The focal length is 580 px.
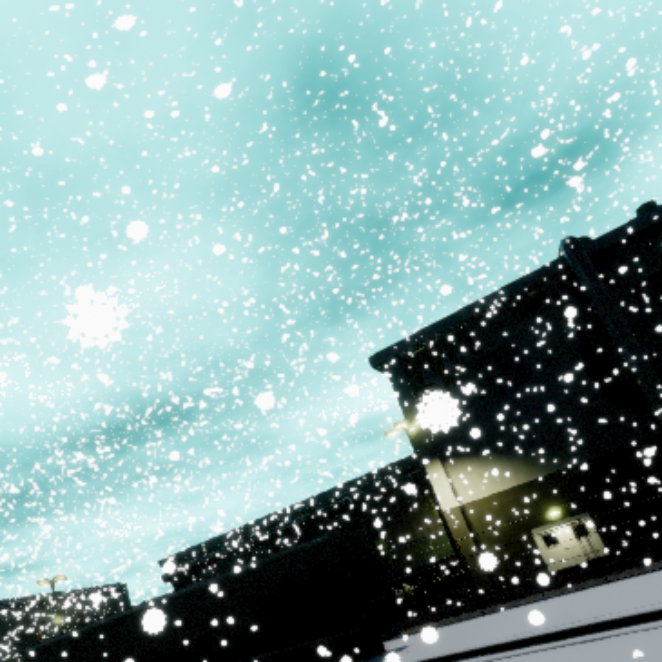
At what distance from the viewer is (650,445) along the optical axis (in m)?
31.2

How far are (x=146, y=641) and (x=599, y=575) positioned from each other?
51.6 feet

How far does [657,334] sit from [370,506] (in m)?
23.7

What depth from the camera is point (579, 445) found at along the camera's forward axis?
32927mm

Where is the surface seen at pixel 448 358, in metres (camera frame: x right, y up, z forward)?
(6.96, -2.08, 37.30)

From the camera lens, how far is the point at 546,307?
117 feet

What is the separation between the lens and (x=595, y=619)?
11.7 meters

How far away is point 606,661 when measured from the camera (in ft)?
29.8

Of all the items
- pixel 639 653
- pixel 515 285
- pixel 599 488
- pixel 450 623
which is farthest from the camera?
pixel 515 285

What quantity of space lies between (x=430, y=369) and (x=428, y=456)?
551 cm

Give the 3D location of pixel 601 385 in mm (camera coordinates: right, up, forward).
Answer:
(13924, -3292, 32795)

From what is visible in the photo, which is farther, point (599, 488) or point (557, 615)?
point (599, 488)

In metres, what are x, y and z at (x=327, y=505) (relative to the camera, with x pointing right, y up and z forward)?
(-0.49, -15.14, 48.16)

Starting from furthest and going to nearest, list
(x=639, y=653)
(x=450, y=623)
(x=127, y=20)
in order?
(x=450, y=623), (x=639, y=653), (x=127, y=20)

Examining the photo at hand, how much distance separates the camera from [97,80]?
410 centimetres

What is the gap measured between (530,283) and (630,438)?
987 centimetres

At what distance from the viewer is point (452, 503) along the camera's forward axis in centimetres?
3418

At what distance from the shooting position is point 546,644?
11606mm

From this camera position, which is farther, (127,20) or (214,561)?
(214,561)

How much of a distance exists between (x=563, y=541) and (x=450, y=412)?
3355cm

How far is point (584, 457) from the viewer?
32625 mm

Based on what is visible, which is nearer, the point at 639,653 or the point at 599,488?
the point at 639,653

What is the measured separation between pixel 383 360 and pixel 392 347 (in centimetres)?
97
